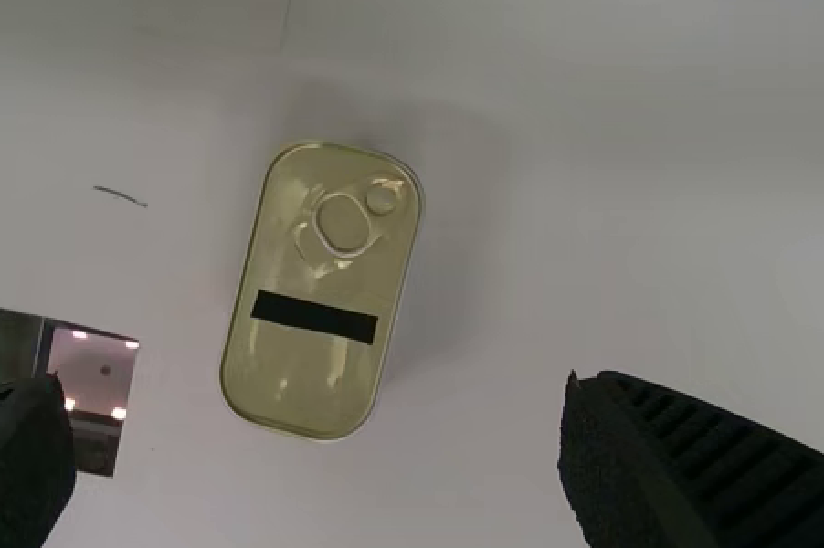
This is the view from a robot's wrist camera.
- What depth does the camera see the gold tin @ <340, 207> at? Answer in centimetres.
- 24.6 centimetres
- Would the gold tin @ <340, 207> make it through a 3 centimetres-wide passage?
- No
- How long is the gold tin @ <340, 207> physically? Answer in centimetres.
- 10.0 centimetres
